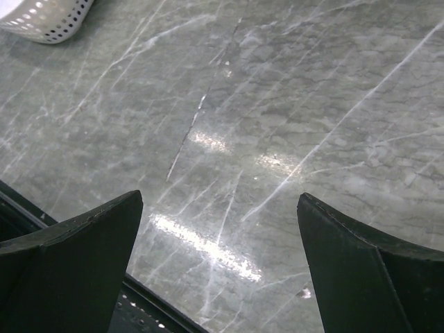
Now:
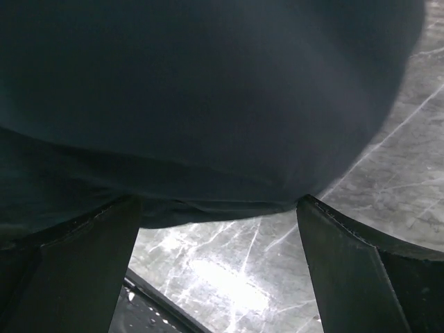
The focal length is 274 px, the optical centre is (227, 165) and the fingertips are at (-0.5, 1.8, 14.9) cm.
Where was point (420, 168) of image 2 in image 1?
[422, 114]
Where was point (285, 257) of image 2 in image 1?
[264, 227]
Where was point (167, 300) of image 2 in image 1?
[135, 281]
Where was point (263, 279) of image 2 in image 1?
[240, 253]
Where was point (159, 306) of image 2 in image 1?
[127, 288]
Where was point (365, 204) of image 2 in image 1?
[356, 161]
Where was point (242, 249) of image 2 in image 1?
[216, 220]
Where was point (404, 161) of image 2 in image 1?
[402, 107]
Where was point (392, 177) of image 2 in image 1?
[388, 128]
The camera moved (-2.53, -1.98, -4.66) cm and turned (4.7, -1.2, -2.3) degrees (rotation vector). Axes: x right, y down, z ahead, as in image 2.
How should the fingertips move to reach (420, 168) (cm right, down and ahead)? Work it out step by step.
In image 1: (422, 114)
Lens distortion: small
Without the rotation = (422, 114) rotated by (-4.7, 1.2, 2.3) degrees = (430, 144)
Disparity in y = 144 - 168 = -24 px
Pixels from centre = 144 - 165 = -21 px
Depth = (focal length * move down - pixels from centre * move ahead) / disparity = (274 * (-1.98) - (-21) * (-4.66)) / (-24) = (-542.52 - 97.86) / (-24) = -640.38 / (-24) = 26.7 cm
Right of the camera ≈ 19.1 cm
Down from the camera ≈ 0.3 cm
Offset = (right, down, depth) - fingertips = (19.1, 0.3, 26.7) - (-0.5, 1.8, 14.9) = (19.6, -1.5, 11.8) cm
If I closed now, would that point be between the fingertips? no
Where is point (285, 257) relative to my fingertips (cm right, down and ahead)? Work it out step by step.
In image 1: (264, 227)
Lens distortion: small
Without the rotation = (264, 227) rotated by (-4.7, 1.2, 2.3) degrees = (268, 253)
Disparity in x = 268 - 285 = -17 px
Pixels from centre = 268 - 227 = 41 px
Depth = (focal length * move right - pixels from centre * move ahead) / disparity = (274 * (-2.53) - 41 * (-4.66)) / (-17) = (-693.22 - (-191.06)) / (-17) = -502.16 / (-17) = 29.5 cm
Right of the camera = (x - centre x) * depth / focal length = (285 - 227) * 29.5 / 274 = 6.2 cm
Down from the camera = (y - centre y) * depth / focal length = (257 - 165) * 29.5 / 274 = 9.9 cm
Offset = (right, down, depth) - fingertips = (6.2, 9.9, 29.5) - (-0.5, 1.8, 14.9) = (6.7, 8.1, 14.6) cm
If I closed now, would that point be between the fingertips? no
